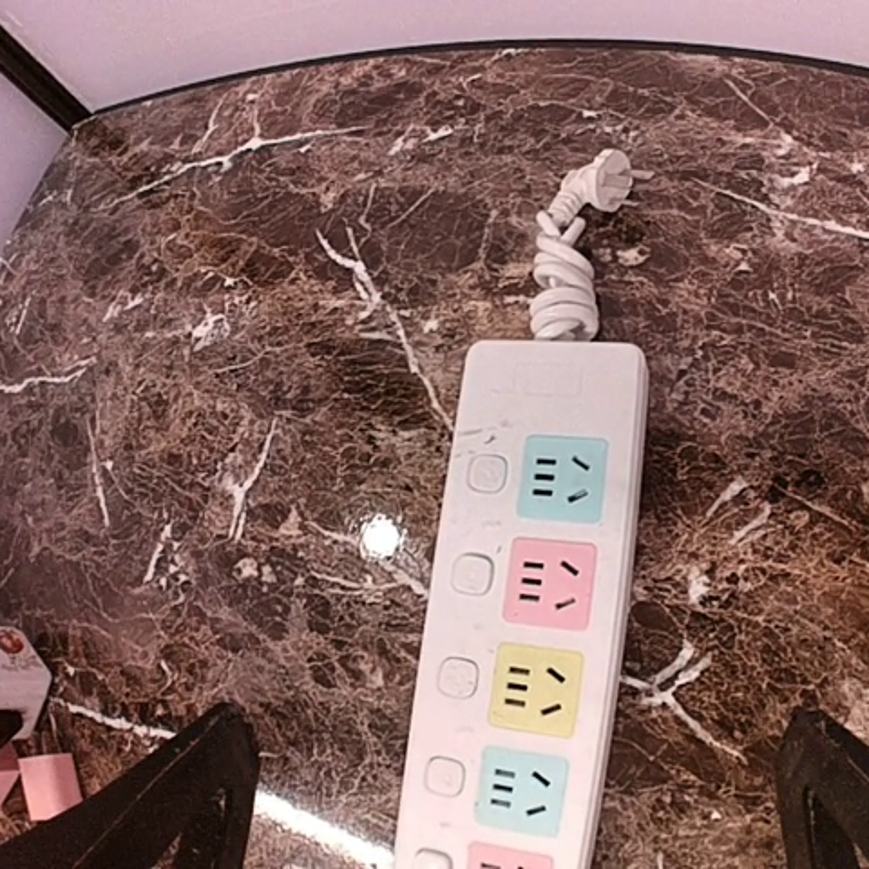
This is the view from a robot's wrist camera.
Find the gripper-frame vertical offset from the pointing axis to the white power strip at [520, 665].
Down: 9.0 cm.

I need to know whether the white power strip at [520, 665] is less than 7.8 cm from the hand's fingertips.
No.

